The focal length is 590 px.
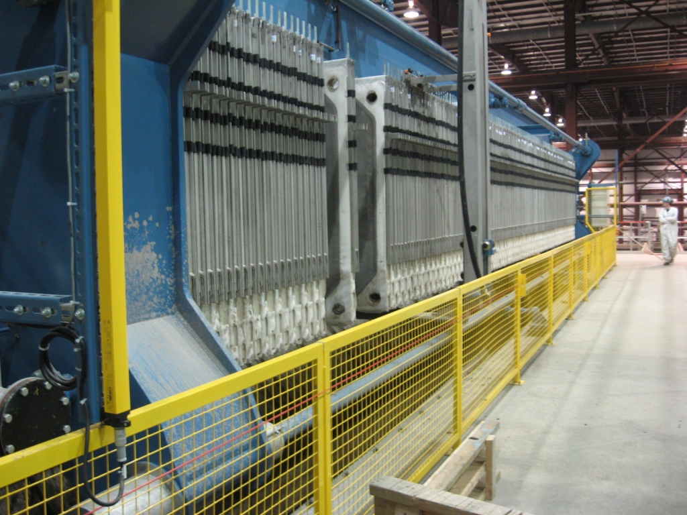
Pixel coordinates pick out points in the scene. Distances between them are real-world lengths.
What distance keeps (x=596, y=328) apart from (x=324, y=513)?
6037 mm

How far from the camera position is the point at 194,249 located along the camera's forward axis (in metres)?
2.59

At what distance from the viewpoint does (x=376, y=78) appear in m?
4.14

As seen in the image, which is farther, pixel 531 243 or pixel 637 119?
pixel 637 119

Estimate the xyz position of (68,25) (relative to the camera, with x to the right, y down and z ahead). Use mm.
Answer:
(-705, -594, 1503)

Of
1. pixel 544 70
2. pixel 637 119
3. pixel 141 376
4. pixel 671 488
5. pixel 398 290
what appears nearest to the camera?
pixel 141 376

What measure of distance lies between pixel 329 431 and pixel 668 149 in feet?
106

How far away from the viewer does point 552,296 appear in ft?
21.1

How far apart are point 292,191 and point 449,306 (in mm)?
1113

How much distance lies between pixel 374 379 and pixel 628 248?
19687 mm

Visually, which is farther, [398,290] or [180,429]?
[398,290]

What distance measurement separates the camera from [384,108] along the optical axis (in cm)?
416

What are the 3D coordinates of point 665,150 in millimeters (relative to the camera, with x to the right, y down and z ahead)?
(16104, -5357, 29375)

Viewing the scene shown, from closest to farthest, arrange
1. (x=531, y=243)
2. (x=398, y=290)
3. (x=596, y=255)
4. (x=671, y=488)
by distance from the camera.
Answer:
(x=671, y=488) → (x=398, y=290) → (x=531, y=243) → (x=596, y=255)

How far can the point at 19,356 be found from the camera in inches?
88.3

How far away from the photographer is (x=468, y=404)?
13.1 feet

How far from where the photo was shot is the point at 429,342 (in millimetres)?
3188

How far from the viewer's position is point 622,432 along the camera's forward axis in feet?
12.9

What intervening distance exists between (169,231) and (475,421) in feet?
8.67

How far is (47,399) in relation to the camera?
1762mm

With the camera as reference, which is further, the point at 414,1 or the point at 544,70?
the point at 544,70

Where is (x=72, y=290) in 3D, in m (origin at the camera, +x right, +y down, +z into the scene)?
(-0.71, 0.09, 1.54)

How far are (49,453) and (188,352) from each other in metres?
1.11
